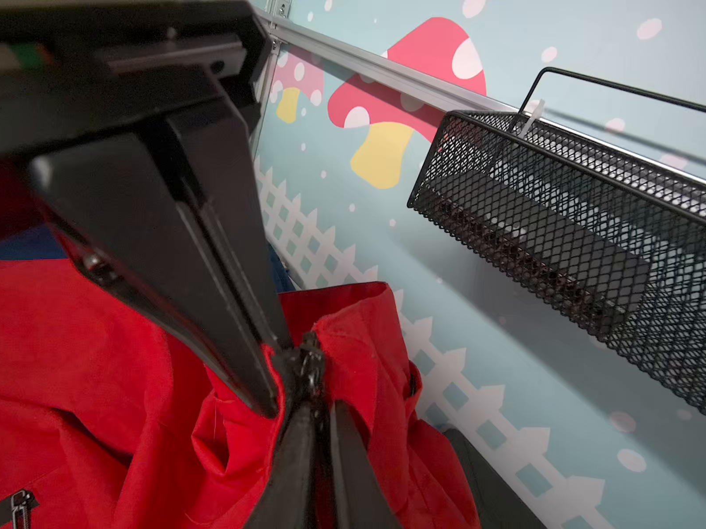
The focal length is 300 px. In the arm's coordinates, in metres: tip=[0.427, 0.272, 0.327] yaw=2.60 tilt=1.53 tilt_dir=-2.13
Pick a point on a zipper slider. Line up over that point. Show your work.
Zipper slider: pixel (22, 497)
Spot straight below the gripper: (324, 425)
Gap right in the image ≈ -0.159 m
Gap up in the image ≈ 0.057 m, ignoring height (the point only appears below the landing spot because of the viewpoint)
Image right, in the arm's axes = (cos(yaw), sin(yaw)) = (cos(2.60), sin(2.60)) = (-0.857, 0.516)
Image up, in the arm's axes = (-sin(yaw), cos(yaw)) = (-0.516, -0.857)
Move = gap right × image right + gap up × image up = -0.159 × (-0.857, 0.516) + 0.057 × (-0.516, -0.857) = (0.107, -0.131) m
New position = tip + move = (0.427, 0.272) + (0.107, -0.131) = (0.534, 0.141) m
Length of the move = √(0.107² + (-0.131)²) = 0.169 m
Lined up before the move (within 0.02 m)? 0.169 ≥ 0.02, so no
